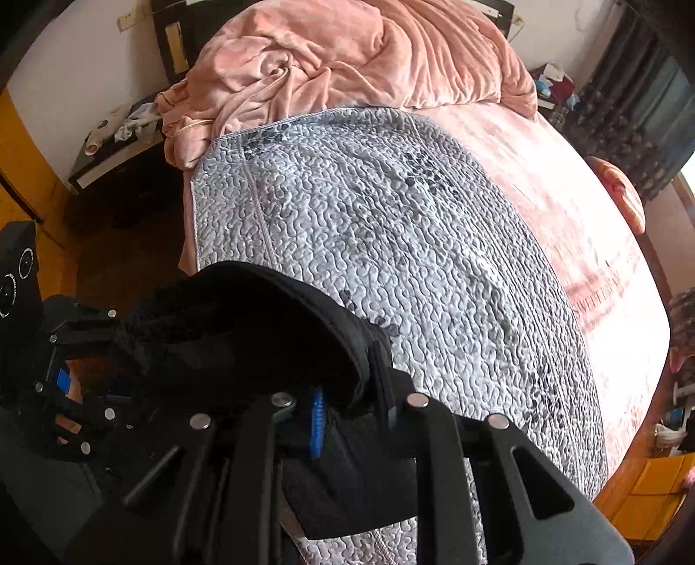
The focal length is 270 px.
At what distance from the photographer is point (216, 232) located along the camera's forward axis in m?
0.510

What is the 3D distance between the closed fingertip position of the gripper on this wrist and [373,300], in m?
0.345

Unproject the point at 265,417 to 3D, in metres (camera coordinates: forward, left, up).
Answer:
(0.069, 0.025, -0.039)

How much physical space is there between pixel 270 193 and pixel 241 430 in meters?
0.553

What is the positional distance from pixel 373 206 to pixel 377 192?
0.044m

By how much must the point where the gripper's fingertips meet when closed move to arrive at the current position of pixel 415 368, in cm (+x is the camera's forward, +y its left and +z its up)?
(30.1, -11.2, -10.5)

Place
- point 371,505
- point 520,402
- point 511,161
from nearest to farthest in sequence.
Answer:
point 371,505
point 520,402
point 511,161

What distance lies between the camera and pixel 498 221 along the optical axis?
571 mm

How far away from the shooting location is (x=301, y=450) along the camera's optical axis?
0.203 ft

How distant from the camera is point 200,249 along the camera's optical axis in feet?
1.623

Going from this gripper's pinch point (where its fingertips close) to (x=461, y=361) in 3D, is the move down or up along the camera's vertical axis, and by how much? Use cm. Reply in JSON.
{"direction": "down", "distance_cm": 10.0}

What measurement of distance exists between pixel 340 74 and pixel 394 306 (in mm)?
598

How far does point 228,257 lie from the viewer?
0.494 m

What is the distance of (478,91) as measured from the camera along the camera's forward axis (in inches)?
29.39

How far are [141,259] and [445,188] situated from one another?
1.251 m

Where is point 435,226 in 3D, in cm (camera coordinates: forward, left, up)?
(53.8, -18.3, 12.7)

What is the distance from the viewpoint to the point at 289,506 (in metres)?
0.290

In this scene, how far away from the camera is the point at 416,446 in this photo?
0.061 metres

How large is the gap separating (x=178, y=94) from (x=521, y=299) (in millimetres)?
1246

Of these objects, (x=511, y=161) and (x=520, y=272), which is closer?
(x=520, y=272)

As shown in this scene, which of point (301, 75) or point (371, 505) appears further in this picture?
point (301, 75)

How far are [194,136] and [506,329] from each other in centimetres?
82.3

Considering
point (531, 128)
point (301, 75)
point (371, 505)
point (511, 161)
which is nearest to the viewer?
point (371, 505)

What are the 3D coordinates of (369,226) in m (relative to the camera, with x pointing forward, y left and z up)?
(0.526, -0.041, 0.119)

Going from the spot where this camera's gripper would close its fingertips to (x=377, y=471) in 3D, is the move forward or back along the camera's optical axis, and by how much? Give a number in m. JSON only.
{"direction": "forward", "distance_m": 0.184}

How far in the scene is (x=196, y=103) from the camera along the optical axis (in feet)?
1.548

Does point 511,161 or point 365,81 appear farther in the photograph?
point 511,161
